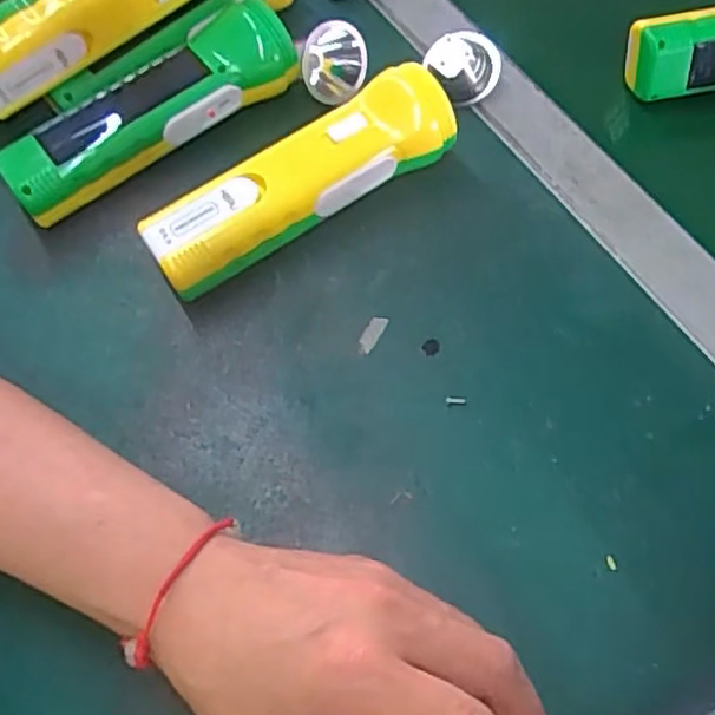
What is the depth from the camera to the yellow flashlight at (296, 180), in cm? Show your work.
Edges: (158, 266), (447, 94)
True size across the line of sight ≈ 16.9 cm
Size in pixels = √((447 - 158)² + (266 - 94)²) = 336 px
Focal length ≈ 770 px
Distance from the camera = focal length × true size / size in pixels = 770 × 16.9 / 336 = 38.7 cm
